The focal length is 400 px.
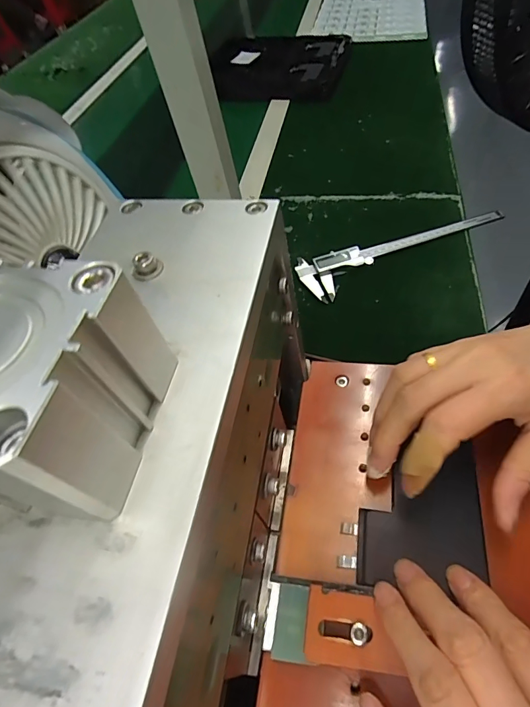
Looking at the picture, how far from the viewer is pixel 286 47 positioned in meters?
0.880

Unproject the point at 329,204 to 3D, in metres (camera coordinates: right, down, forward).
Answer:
(0.098, -0.218, 0.565)

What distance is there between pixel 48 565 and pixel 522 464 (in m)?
0.202

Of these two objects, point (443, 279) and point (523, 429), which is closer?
point (523, 429)

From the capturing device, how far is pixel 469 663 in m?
0.143

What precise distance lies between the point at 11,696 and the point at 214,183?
0.459 m

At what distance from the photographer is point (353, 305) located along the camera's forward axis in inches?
17.76

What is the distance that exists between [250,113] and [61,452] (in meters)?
0.867

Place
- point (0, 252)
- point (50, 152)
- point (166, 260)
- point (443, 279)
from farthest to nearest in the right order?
point (443, 279) → point (50, 152) → point (0, 252) → point (166, 260)

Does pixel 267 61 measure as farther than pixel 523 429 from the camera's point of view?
Yes

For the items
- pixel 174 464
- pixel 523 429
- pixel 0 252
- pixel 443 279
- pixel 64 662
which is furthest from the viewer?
pixel 443 279

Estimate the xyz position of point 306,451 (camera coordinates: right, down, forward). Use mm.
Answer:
(28, 59, 246)

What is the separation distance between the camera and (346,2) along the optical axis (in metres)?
1.068

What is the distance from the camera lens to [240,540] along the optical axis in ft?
0.531

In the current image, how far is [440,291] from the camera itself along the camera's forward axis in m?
0.441

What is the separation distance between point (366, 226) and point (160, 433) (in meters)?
0.480

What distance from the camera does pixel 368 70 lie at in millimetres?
779

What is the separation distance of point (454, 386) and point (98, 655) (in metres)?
0.174

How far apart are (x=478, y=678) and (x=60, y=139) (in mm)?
441

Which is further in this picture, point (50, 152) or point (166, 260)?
point (50, 152)

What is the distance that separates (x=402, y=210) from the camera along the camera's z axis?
1.756 ft

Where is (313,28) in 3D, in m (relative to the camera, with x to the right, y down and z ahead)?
(0.138, -0.874, 1.030)

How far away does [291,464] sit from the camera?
246 millimetres
